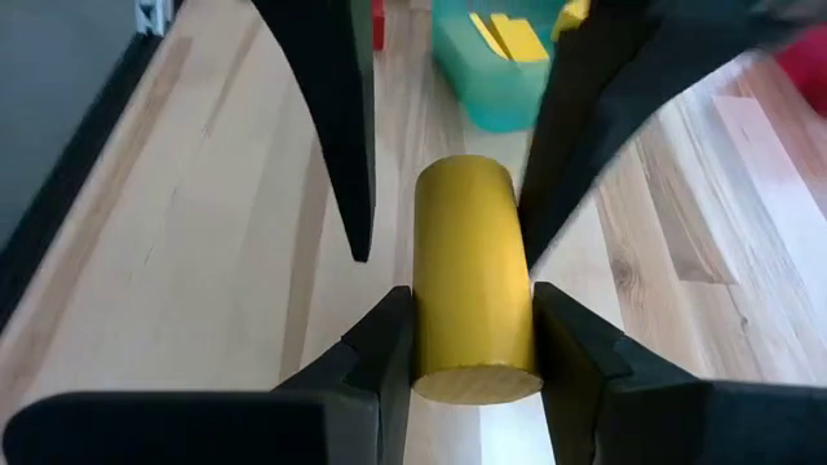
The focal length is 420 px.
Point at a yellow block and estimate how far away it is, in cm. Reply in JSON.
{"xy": [472, 284], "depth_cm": 9.3}
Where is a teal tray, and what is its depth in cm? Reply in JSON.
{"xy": [498, 84], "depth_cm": 28.6}
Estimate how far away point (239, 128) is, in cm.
28.0
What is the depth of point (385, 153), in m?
0.284
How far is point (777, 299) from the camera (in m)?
0.261
